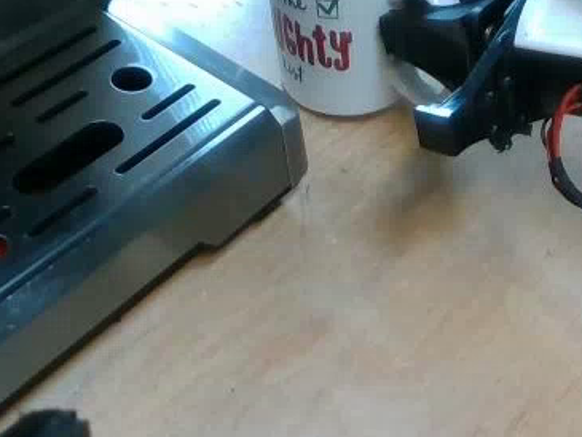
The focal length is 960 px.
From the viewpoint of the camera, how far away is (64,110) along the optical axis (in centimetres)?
44.1

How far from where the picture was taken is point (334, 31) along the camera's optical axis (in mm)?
498

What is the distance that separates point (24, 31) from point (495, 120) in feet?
0.74

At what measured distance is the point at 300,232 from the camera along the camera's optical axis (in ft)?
1.58

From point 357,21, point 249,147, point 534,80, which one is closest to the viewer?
point 534,80

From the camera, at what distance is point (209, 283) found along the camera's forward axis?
455 mm

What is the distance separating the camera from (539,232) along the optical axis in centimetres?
49.7

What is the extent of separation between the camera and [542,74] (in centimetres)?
40.7

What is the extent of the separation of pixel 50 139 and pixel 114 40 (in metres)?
0.07

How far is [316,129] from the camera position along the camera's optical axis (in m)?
0.54

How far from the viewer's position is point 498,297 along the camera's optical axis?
1.523 ft

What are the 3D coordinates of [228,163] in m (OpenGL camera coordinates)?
(-0.028, 0.025, -0.438)

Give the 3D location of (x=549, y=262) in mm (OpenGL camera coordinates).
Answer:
(131, -22, -483)

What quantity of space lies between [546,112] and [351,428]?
0.16 metres

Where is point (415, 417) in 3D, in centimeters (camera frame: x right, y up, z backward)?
(5.4, -8.6, -41.3)

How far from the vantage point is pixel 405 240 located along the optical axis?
1.592ft

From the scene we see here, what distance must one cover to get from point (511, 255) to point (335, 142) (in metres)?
0.12

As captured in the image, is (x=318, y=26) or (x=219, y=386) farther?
(x=318, y=26)

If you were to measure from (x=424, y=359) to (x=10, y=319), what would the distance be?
179mm

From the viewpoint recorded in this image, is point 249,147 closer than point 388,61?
Yes

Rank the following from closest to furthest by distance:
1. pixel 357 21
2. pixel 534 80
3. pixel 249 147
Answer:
1. pixel 534 80
2. pixel 249 147
3. pixel 357 21

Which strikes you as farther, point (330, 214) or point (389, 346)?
point (330, 214)

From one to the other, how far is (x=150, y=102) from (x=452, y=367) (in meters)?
0.18
